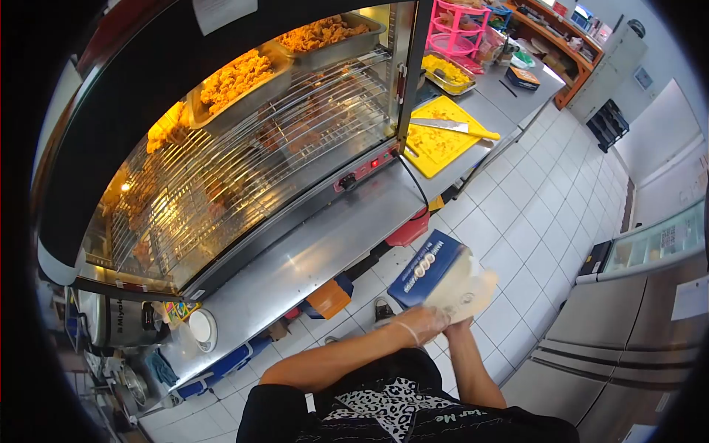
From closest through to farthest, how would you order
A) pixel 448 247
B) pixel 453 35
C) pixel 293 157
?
pixel 448 247, pixel 293 157, pixel 453 35

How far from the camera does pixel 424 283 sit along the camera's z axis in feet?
1.478

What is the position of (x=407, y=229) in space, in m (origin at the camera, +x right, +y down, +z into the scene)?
(0.150, 0.053, 1.208)

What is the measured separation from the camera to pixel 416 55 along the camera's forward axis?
35.8 centimetres

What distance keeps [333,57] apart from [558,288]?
6.701 feet

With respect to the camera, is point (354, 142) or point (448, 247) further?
point (354, 142)

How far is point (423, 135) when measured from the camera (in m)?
0.752

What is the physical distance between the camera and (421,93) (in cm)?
84.0

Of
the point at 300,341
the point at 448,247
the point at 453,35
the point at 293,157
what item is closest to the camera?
the point at 448,247

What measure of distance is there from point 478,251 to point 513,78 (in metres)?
1.151

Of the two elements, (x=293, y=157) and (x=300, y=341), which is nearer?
(x=293, y=157)

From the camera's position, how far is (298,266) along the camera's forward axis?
626 mm

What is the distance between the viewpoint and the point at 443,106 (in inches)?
31.56

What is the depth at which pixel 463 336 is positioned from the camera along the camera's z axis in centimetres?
43.0

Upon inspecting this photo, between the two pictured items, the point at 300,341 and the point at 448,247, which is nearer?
the point at 448,247

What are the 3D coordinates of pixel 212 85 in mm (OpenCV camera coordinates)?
(-364, -293, 324)

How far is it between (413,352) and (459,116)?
82.5 centimetres

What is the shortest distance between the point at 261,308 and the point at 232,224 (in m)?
0.270

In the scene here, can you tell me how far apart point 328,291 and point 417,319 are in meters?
0.767

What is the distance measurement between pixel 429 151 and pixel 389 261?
0.908m

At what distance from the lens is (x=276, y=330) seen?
1.107 meters

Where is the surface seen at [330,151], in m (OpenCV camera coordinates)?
(-0.135, -0.188, 0.597)

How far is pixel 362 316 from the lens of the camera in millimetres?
1351
